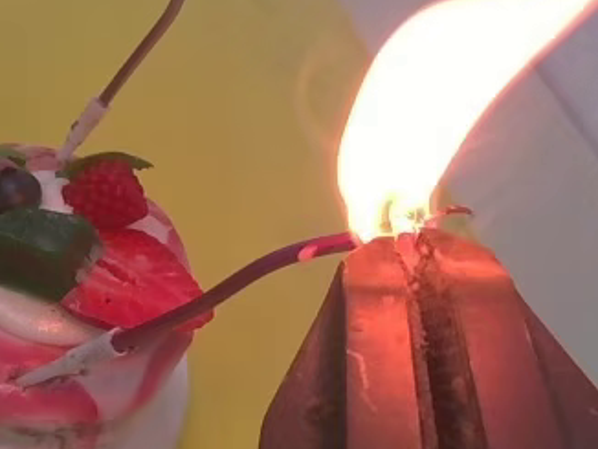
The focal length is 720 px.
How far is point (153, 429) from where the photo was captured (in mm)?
237

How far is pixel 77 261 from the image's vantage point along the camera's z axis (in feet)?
0.554

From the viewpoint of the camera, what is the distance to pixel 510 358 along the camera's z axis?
0.070 metres

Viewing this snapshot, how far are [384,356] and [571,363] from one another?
0.064 ft

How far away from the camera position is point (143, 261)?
0.603 feet

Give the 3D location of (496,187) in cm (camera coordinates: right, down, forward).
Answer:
(13.8, -2.6, 49.1)

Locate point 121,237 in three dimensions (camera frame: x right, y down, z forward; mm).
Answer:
(-45, 3, 186)

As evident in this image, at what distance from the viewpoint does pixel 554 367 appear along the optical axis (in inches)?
2.79

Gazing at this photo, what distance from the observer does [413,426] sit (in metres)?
0.064

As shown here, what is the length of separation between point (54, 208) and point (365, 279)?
0.118 m

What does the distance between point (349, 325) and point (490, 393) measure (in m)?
0.016

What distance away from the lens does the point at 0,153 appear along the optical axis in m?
0.190

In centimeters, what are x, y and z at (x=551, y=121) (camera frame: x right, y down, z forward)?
(22.3, -9.1, 61.4)

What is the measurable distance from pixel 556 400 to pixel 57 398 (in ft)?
0.438

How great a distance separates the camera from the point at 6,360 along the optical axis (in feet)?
0.535

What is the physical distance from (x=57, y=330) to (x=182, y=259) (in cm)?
4.6

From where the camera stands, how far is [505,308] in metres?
0.077
